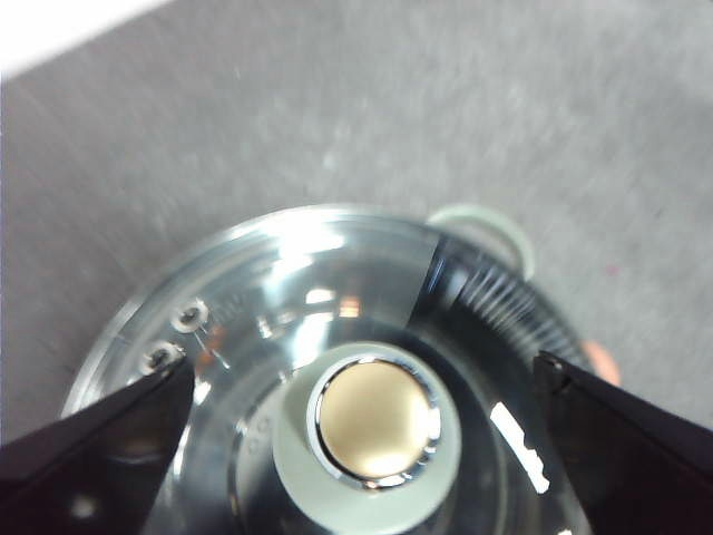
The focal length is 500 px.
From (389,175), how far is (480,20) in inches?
10.08

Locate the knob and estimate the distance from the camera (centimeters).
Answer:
(373,421), 17.3 centimeters

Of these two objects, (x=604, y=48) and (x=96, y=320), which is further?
(x=604, y=48)

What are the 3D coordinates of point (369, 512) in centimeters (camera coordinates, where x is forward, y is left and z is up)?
(17.9, -0.2, -8.6)

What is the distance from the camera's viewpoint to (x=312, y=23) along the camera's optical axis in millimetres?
554

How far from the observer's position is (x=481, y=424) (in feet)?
1.02

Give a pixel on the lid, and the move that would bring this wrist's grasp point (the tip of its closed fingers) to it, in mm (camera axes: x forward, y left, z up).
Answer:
(334, 256), offset (146, 17, 33)

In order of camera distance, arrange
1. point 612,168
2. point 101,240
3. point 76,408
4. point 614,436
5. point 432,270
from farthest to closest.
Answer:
point 612,168, point 101,240, point 432,270, point 76,408, point 614,436

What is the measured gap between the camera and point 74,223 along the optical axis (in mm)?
412

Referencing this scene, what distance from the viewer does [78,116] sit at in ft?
1.52

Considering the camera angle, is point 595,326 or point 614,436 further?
point 595,326

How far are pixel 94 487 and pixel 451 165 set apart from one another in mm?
428

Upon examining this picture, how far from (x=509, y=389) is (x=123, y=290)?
11.39 inches

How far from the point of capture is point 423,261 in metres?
0.28

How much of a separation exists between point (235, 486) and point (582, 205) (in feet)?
1.22

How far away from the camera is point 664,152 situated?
50.7 centimetres

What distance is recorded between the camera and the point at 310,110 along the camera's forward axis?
1.614ft

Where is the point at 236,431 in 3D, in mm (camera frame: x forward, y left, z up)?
(312, 79, -101)

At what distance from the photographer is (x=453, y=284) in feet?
0.93
